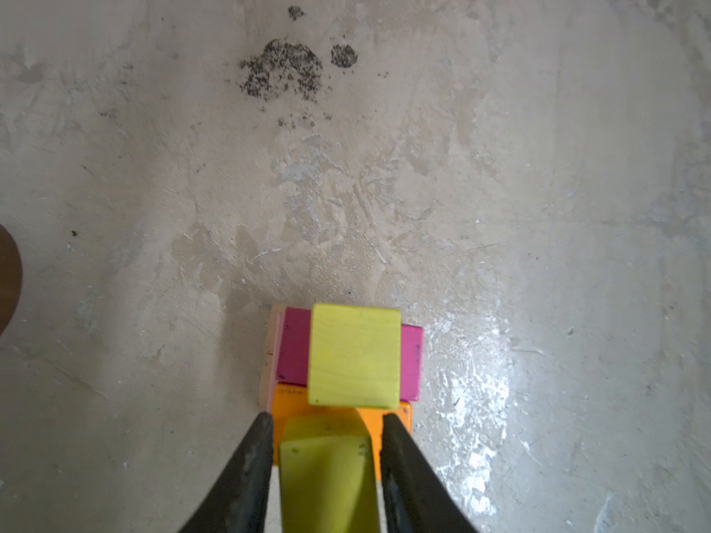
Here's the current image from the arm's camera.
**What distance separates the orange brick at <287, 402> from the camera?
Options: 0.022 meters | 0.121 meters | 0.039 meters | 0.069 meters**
0.121 meters

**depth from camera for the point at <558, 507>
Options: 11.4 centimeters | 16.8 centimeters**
16.8 centimeters

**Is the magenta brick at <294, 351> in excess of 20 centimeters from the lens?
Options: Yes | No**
No

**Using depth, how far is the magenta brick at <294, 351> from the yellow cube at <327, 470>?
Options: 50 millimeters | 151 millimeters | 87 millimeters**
50 millimeters

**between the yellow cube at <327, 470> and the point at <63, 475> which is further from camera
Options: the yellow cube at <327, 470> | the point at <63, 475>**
the point at <63, 475>

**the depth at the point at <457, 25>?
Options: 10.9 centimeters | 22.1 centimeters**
22.1 centimeters

